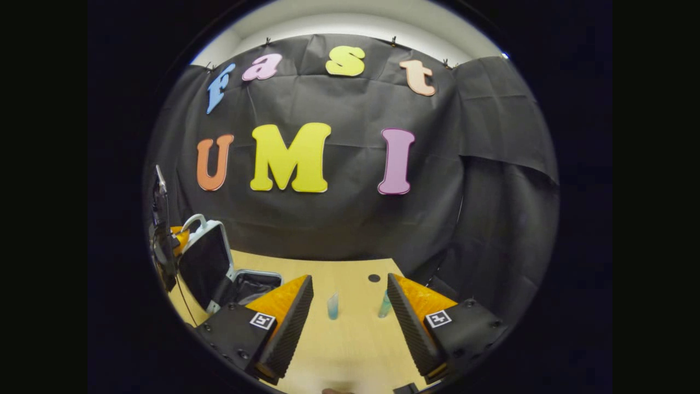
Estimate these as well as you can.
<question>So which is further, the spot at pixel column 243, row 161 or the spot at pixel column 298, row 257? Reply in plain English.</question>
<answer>It would be the spot at pixel column 298, row 257.</answer>
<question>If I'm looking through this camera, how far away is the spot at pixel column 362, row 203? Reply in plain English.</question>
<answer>That's 79 centimetres.</answer>
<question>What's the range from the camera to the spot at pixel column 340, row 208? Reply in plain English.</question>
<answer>That's 78 centimetres.</answer>
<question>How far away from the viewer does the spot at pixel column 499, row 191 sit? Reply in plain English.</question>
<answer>Depth: 65 centimetres.</answer>
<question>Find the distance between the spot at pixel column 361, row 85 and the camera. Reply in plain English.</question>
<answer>63 centimetres, roughly.</answer>
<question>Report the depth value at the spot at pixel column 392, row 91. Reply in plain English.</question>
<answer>Estimated at 65 centimetres.</answer>
